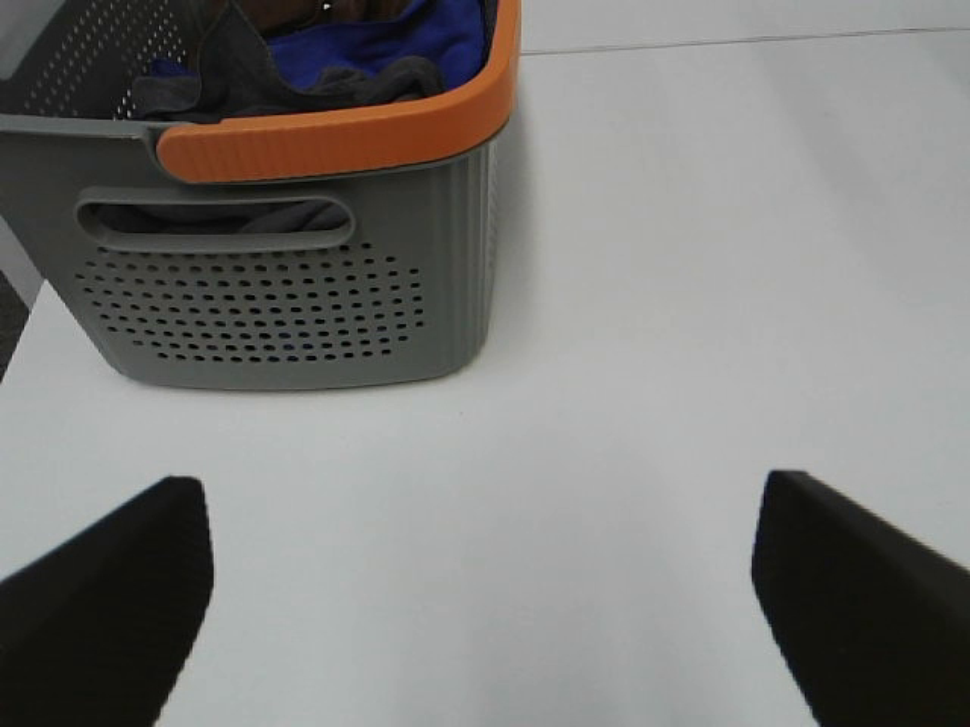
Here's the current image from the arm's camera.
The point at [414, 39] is 8 cm above the tabletop.
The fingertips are 24 cm off the tabletop.
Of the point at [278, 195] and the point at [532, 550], the point at [532, 550] is lower.
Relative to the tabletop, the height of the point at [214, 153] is 18 cm.
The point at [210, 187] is 17 cm above the tabletop.
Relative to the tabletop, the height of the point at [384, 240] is 12 cm.
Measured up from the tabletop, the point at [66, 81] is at 13 cm.
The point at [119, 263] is 11 cm above the tabletop.
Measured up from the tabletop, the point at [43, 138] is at 19 cm.
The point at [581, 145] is 0 cm above the tabletop.
